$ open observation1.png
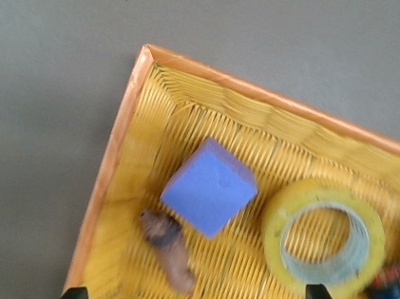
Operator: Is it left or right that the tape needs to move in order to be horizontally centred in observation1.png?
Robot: left
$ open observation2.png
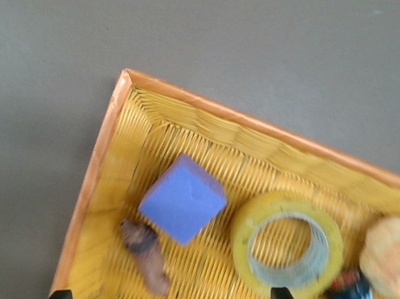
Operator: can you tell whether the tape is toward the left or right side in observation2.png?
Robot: right
